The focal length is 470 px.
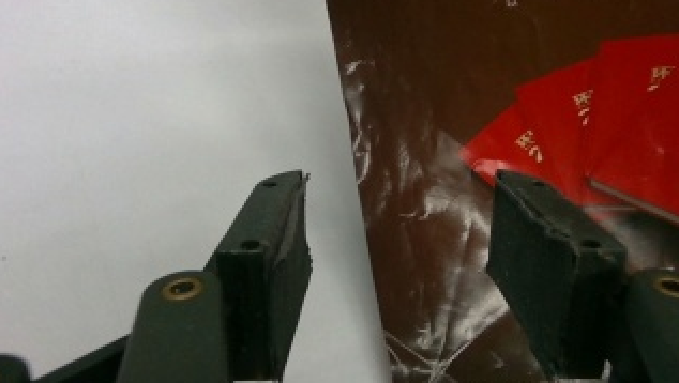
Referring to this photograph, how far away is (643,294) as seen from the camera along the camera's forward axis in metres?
0.063

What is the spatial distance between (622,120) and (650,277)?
0.371 feet

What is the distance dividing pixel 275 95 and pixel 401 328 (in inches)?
5.15

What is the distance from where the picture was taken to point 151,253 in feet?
0.563

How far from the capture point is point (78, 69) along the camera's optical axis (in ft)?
0.695

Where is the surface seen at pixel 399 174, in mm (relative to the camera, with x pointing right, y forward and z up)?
(22, 169, 6)

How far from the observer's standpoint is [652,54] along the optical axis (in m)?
0.154

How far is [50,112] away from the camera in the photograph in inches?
7.64

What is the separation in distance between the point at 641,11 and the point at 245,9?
0.663ft

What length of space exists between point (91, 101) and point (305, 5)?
0.143m

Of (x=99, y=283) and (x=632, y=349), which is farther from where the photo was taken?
(x=99, y=283)

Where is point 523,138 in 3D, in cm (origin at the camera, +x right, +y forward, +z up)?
(6.7, 16.4, 1.9)

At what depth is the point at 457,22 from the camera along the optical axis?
0.539 ft

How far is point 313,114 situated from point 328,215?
2.36 inches

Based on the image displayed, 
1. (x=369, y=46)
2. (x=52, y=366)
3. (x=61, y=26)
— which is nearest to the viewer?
(x=52, y=366)

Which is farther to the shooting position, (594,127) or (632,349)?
(594,127)

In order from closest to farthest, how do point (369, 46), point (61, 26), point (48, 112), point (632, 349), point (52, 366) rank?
point (632, 349) < point (52, 366) < point (369, 46) < point (48, 112) < point (61, 26)

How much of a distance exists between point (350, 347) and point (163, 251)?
0.076m

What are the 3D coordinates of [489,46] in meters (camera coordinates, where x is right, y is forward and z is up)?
(0.054, 0.164, 0.053)

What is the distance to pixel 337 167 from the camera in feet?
0.712

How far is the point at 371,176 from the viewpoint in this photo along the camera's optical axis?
0.561ft

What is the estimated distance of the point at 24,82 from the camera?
200 millimetres
